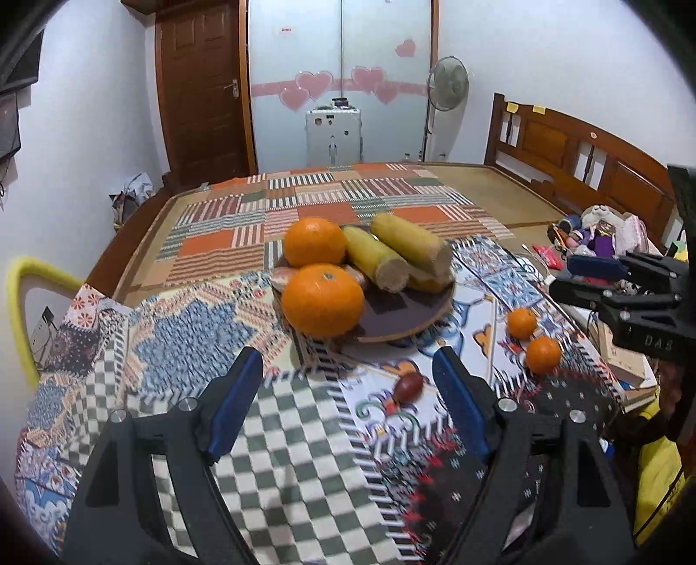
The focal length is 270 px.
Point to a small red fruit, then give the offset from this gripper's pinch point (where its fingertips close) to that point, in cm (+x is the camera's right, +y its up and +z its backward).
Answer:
(408,386), offset (4.5, -4.5, -5.7)

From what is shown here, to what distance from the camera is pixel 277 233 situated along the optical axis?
2.494ft

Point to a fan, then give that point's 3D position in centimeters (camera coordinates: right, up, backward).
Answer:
[448, 83], at (66.4, 131.4, -133.1)

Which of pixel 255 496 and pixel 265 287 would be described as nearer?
pixel 255 496

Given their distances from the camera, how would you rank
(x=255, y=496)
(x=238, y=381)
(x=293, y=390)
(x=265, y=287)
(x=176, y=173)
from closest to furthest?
1. (x=238, y=381)
2. (x=255, y=496)
3. (x=293, y=390)
4. (x=265, y=287)
5. (x=176, y=173)

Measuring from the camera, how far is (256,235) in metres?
0.755

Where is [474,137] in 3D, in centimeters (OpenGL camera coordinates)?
(90.9, 103.5, -158.5)

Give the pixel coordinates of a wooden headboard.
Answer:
[566,148]

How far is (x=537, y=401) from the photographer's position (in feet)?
0.579

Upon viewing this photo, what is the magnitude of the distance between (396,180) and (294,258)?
99.4cm

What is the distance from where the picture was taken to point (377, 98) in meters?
1.772

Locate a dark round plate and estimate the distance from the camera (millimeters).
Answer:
[405, 315], 251 millimeters

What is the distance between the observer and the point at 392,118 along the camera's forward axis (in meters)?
1.902

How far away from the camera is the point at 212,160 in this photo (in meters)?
2.232

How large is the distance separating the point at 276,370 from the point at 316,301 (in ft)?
0.262

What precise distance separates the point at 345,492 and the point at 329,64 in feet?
7.369

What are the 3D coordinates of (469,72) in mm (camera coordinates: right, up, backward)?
(875, 1506, -1352)

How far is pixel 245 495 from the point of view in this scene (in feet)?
0.424

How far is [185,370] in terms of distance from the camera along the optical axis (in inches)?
8.28

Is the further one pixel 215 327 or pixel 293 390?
pixel 215 327

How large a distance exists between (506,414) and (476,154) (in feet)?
6.628
